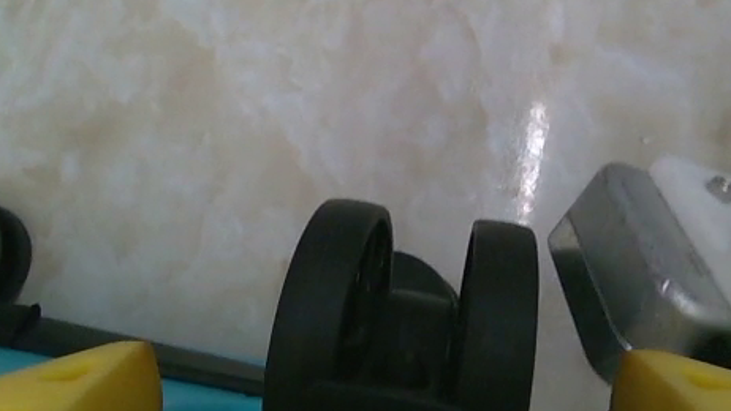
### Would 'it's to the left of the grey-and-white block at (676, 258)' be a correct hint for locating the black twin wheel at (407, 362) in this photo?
Yes.

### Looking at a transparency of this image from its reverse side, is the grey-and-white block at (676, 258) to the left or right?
Left.

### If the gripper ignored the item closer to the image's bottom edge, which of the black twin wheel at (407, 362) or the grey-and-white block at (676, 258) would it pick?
The grey-and-white block.

